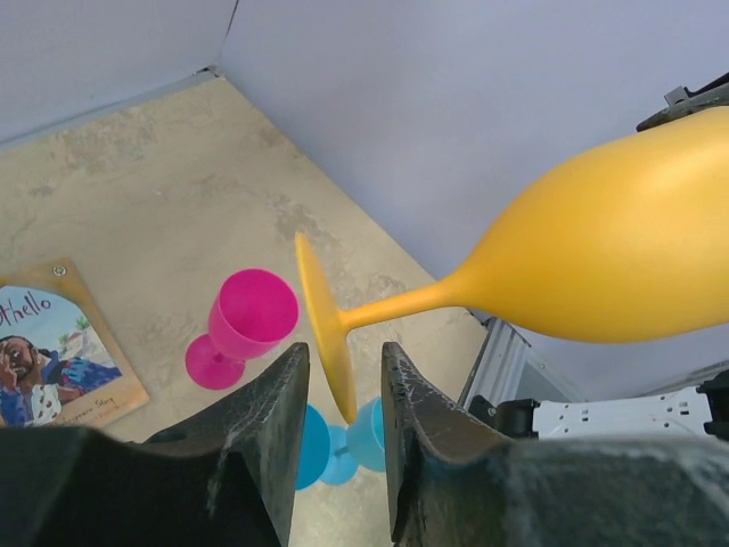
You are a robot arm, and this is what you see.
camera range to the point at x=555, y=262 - 14.8 cm.
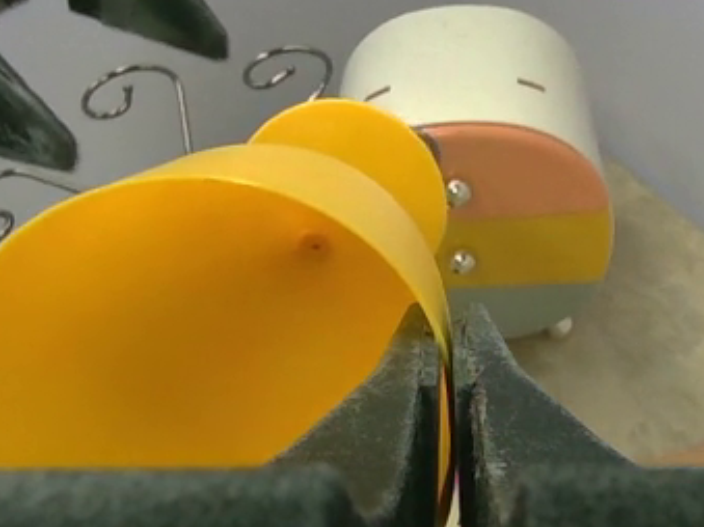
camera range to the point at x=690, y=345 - 69.3 cm.
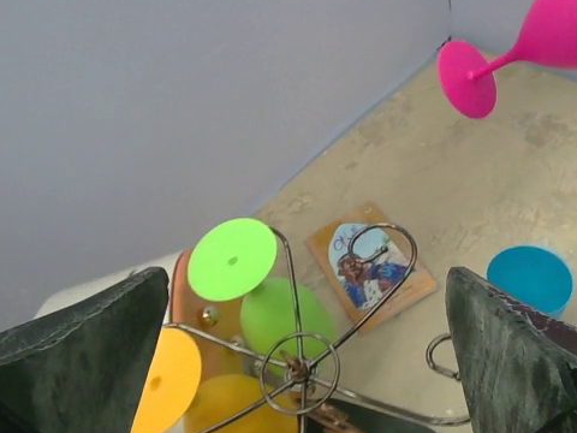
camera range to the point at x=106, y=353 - 11.2 cm.
